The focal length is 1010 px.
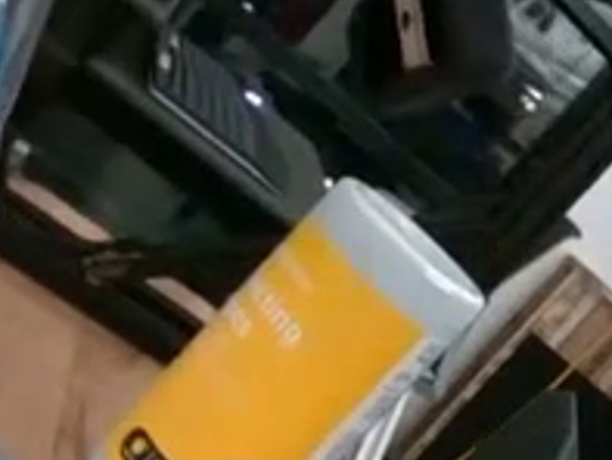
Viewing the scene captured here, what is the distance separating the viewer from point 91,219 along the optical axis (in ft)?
2.91

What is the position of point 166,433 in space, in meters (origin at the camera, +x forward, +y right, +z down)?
(0.555, -0.069, 0.107)

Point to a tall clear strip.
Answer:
[7, 38]

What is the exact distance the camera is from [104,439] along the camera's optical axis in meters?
0.58

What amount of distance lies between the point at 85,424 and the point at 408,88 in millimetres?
389

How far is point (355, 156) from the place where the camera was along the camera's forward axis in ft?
11.94

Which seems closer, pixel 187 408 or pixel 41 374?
pixel 187 408

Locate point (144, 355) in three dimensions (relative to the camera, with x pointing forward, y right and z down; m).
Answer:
(0.764, -0.109, 0.090)

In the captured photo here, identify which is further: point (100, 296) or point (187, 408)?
point (100, 296)

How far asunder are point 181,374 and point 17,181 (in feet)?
1.04

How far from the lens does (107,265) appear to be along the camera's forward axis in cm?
76.4

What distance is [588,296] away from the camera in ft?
11.60

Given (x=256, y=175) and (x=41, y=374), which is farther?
(x=256, y=175)

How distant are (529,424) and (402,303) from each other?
429 millimetres

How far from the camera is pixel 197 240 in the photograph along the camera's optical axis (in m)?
0.78

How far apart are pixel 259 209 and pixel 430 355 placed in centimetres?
64.5

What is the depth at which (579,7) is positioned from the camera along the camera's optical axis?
365.0 centimetres

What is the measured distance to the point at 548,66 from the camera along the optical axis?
3703 mm
